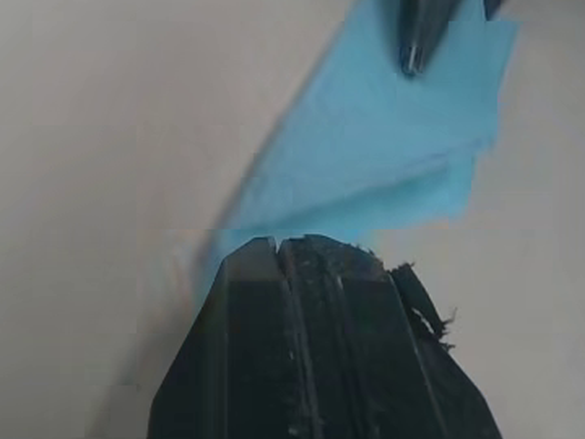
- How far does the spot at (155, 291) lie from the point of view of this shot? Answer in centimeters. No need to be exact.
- Around 11 centimetres.
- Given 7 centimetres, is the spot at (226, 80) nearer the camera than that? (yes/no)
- No.
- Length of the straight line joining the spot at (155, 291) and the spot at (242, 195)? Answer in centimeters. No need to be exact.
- Around 3 centimetres.
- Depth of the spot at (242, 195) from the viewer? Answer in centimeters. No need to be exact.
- Around 13 centimetres.
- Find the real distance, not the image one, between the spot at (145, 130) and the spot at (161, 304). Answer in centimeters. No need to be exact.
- Around 4 centimetres.
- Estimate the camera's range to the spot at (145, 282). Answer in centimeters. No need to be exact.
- Around 11 centimetres.
